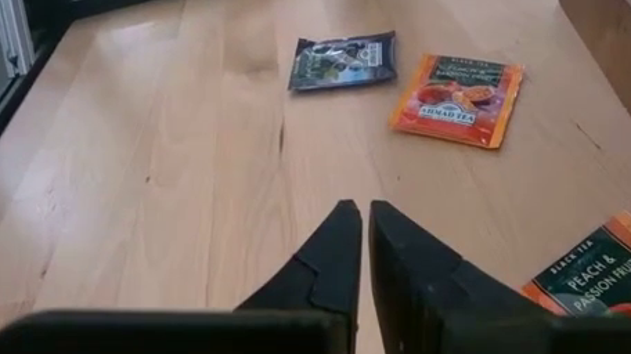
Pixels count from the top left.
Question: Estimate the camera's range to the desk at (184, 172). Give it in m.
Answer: The desk at (184, 172) sits about 0.280 m away.

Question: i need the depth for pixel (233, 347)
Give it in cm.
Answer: 3.6 cm, roughly.

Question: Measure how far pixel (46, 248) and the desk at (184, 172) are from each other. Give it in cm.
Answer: Looks like 8.7 cm.

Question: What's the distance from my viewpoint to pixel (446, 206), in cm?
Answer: Roughly 22.2 cm from the viewpoint.

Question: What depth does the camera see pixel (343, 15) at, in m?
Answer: That's 0.379 m.

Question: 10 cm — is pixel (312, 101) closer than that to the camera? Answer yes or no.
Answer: No.

